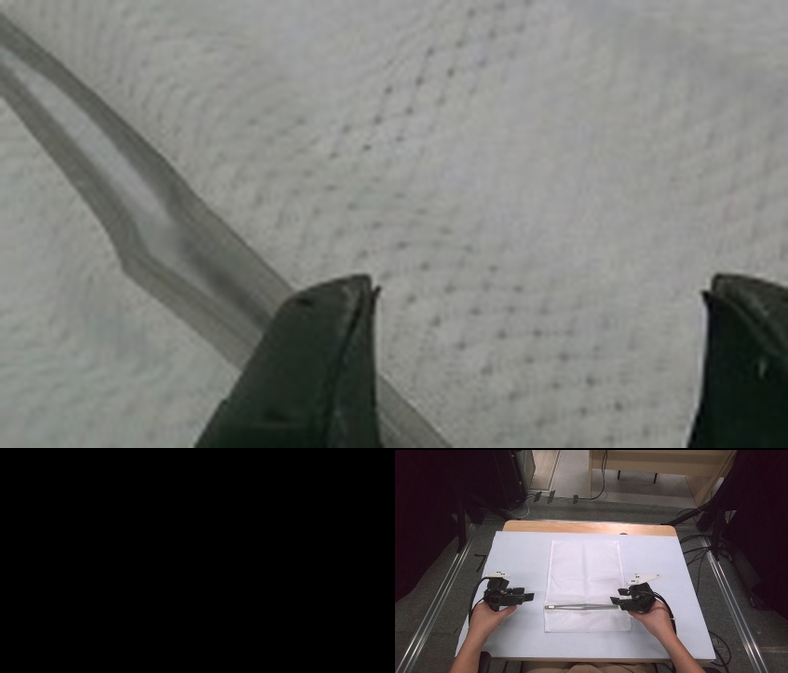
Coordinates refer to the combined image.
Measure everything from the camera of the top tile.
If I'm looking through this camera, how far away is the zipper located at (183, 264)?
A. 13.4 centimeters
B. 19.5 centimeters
B.
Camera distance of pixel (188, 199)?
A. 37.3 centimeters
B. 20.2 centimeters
B.
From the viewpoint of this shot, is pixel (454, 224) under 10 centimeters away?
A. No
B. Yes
A.
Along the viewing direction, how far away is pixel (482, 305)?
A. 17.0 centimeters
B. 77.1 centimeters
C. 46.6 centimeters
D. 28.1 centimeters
A.
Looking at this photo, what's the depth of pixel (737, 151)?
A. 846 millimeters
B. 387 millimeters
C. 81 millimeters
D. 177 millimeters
D.
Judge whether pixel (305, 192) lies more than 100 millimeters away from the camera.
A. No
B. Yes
B.
